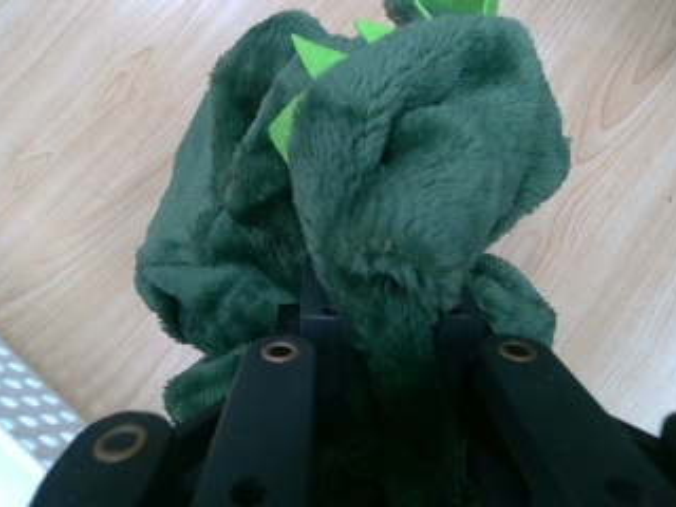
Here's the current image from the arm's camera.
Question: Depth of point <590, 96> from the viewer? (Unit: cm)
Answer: 28.2 cm

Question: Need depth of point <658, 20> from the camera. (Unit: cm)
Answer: 29.3 cm

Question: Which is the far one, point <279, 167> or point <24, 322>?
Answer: Point <24, 322>

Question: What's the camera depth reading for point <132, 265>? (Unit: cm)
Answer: 27.1 cm

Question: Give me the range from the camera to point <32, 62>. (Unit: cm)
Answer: 31.1 cm

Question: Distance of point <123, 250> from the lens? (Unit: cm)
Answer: 27.4 cm

